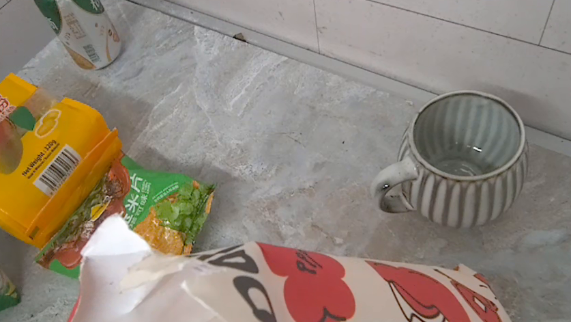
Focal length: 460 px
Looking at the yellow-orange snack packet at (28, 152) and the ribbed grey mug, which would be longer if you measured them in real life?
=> the yellow-orange snack packet
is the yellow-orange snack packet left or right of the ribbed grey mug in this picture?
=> left
